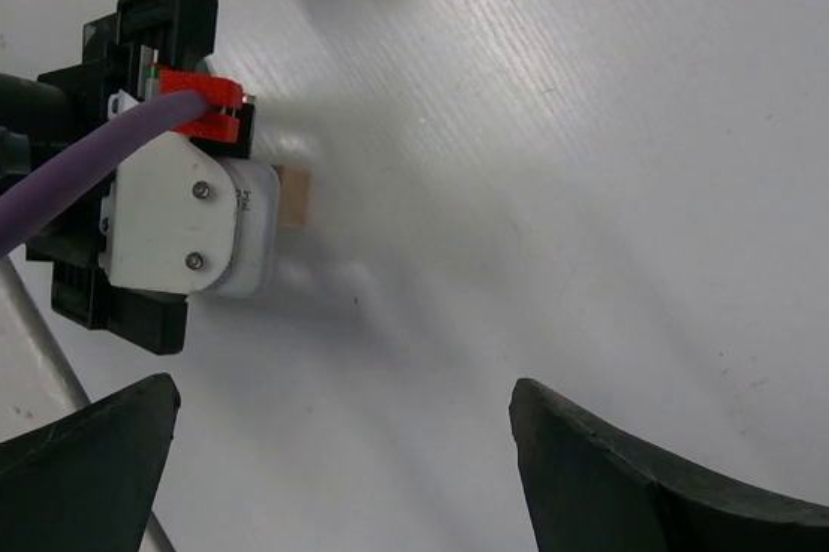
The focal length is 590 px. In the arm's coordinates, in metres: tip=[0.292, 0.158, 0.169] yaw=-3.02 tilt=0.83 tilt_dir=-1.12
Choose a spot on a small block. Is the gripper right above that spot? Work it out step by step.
Small block: pixel (295, 181)
Going straight down, the gripper lands at: (459, 323)
Error right in the picture ≈ -0.085 m
Error up in the picture ≈ 0.073 m
Picture right, in the arm's axes = (cos(yaw), sin(yaw)) = (cos(-3.02), sin(-3.02)) = (-0.993, -0.121)
Picture up, in the arm's axes = (-sin(yaw), cos(yaw)) = (0.121, -0.993)
Move = error right · picture right + error up · picture up = -0.085 · (-0.993, -0.121) + 0.073 · (0.121, -0.993) = (0.093, -0.062) m
New position = tip + move = (0.292, 0.158) + (0.093, -0.062) = (0.385, 0.096) m
Distance to move = √(0.093² + (-0.062)²) = 0.112 m
Lined up (within 0.02 m)? 0.112 ≥ 0.02, so no
